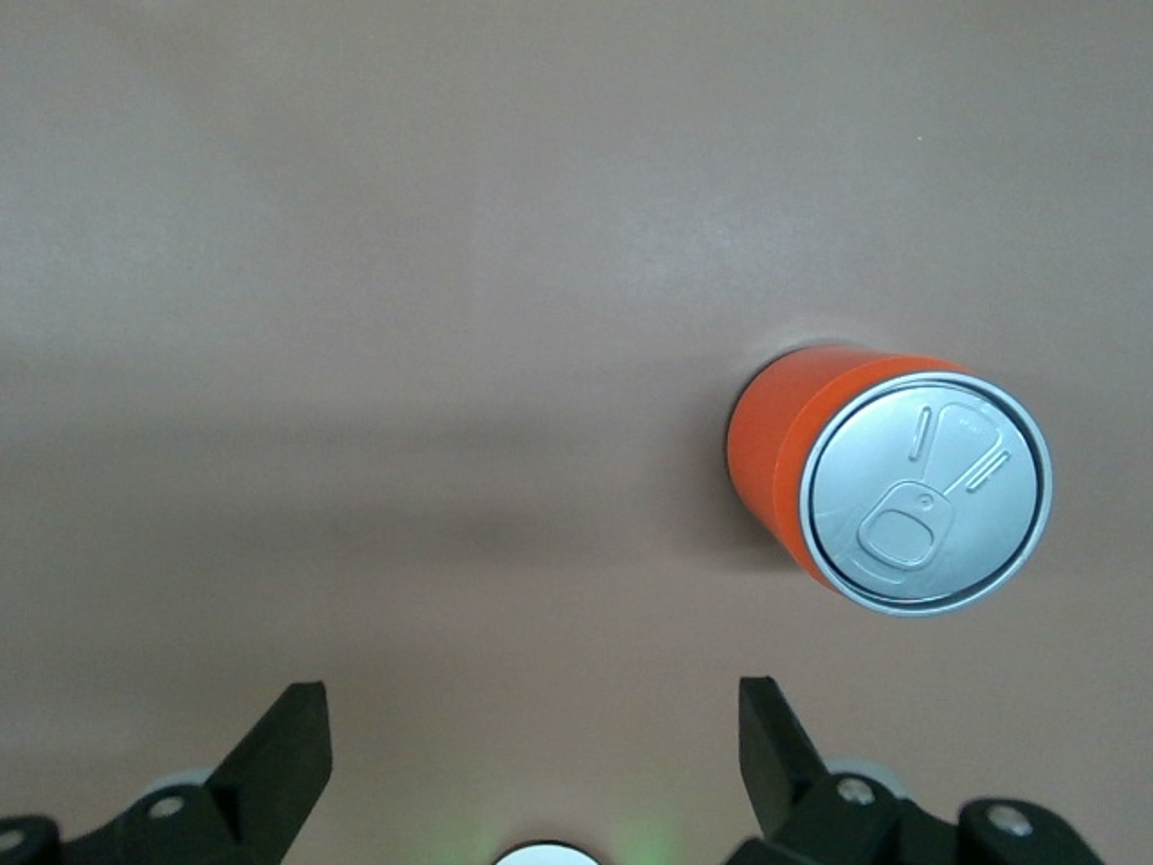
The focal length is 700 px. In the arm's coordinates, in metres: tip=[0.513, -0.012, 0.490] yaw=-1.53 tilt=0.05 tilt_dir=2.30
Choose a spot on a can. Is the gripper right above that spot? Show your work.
Can: pixel (894, 469)
Spot straight below the gripper: (586, 420)
Gap right in the picture ≈ 0.201 m
Gap up in the picture ≈ -0.006 m
Picture right, in the arm's axes = (cos(yaw), sin(yaw)) = (cos(-1.53), sin(-1.53)) = (0.041, -0.999)
Picture up, in the arm's axes = (-sin(yaw), cos(yaw)) = (0.999, 0.041)
Move = gap right × picture right + gap up × picture up = 0.201 × (0.041, -0.999) + (-0.006) × (0.999, 0.041) = (0.002, -0.201) m
New position = tip + move = (0.513, -0.012) + (0.002, -0.201) = (0.515, -0.213) m
Distance to move = √(0.002² + (-0.201)²) = 0.201 m
Lined up (within 0.02 m)? 0.201 ≥ 0.02, so no
